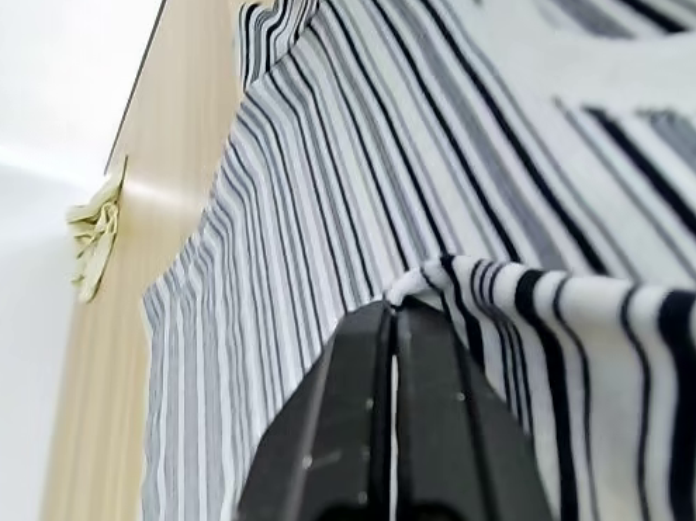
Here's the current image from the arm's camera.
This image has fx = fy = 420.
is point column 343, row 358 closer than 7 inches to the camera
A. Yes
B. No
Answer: A
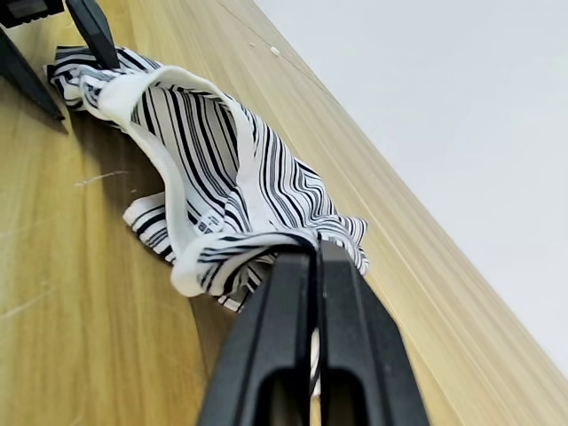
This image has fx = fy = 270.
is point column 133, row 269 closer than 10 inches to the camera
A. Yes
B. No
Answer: A
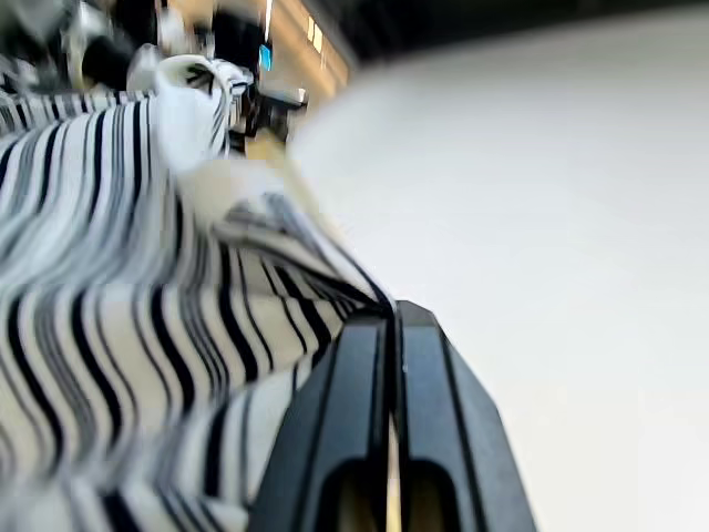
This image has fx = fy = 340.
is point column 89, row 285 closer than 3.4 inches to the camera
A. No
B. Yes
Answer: A
